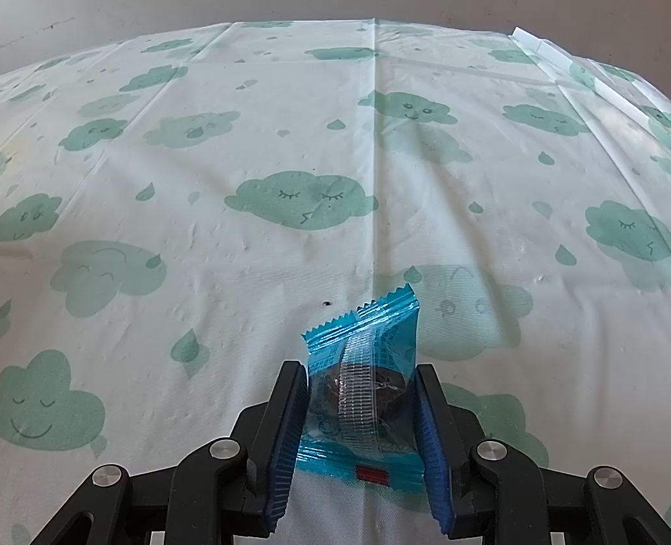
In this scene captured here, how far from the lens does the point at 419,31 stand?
0.387m

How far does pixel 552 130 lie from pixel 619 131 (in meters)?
0.080

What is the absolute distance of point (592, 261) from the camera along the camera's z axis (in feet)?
0.534

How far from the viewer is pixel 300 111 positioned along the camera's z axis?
251mm

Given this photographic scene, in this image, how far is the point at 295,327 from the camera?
14.4 centimetres

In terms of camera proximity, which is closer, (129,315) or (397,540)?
(397,540)

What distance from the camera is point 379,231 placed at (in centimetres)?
17.5

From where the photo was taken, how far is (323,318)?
14.7cm

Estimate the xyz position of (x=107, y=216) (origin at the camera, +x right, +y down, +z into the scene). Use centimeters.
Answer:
(-12.4, -3.0, 18.8)

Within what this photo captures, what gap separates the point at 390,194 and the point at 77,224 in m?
0.170

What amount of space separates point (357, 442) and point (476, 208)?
133 mm

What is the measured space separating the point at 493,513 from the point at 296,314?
103mm

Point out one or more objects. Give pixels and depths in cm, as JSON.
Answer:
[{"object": "cloud-print tablecloth", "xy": [288, 202], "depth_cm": 18.9}, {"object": "blue-wrapped snack", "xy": [364, 384], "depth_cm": 10.1}]

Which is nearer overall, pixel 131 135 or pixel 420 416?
pixel 420 416

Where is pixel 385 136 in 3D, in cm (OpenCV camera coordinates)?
(2.9, -8.1, 22.7)

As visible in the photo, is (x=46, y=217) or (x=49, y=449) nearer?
(x=49, y=449)

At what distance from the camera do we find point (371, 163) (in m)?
0.209

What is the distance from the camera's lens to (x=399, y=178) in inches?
7.88
